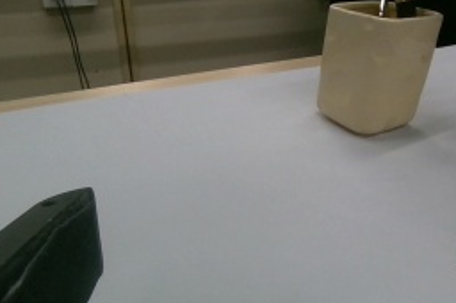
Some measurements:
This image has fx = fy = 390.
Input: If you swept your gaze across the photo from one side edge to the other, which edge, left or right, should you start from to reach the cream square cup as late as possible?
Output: Left
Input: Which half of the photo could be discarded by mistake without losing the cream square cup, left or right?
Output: Left
